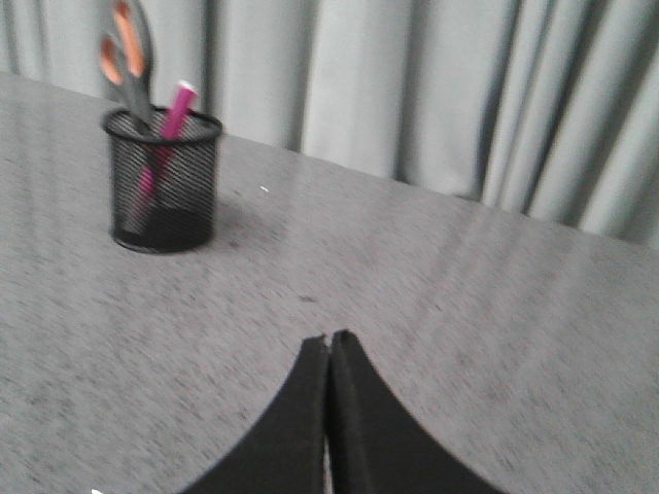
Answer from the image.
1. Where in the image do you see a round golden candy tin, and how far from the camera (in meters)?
no round golden candy tin in view
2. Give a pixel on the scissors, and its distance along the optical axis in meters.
(x=127, y=57), 0.383 m
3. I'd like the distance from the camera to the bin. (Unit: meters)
0.386 m
